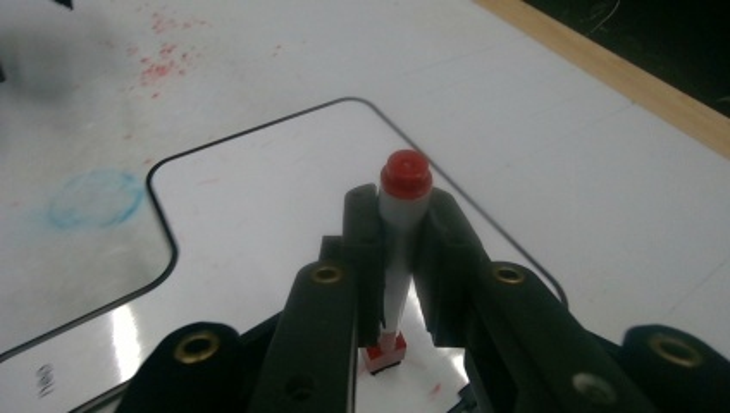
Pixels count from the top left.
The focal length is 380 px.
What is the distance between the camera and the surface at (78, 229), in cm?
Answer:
Estimated at 20.1 cm.
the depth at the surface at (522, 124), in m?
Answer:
0.284 m, roughly.
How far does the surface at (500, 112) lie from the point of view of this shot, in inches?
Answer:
Looks like 11.5 in.
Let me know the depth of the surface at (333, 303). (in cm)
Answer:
Somewhere near 6.4 cm.
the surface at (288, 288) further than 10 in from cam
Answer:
no
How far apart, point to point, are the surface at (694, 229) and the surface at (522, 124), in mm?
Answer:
About 127 mm, straight-line.
